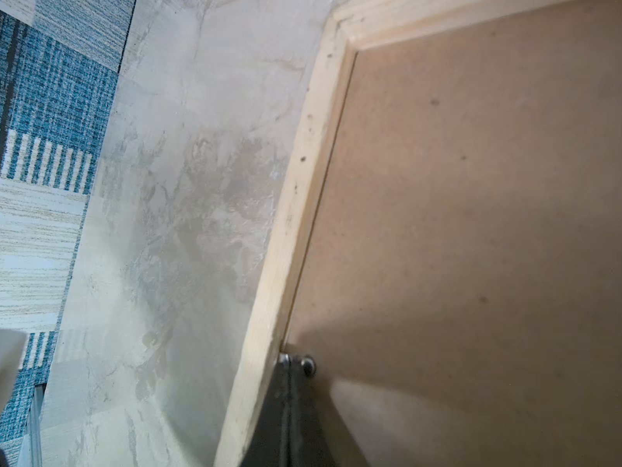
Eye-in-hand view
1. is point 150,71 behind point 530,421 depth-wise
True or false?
true
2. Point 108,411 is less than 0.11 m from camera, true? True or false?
false
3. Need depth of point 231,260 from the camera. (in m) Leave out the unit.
0.15
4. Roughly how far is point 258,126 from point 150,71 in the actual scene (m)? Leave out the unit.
0.23
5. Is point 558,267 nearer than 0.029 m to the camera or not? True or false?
false
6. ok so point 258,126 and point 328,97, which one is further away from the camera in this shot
point 258,126
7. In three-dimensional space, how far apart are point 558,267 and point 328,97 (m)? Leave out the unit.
0.09
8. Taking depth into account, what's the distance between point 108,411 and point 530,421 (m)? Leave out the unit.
0.31
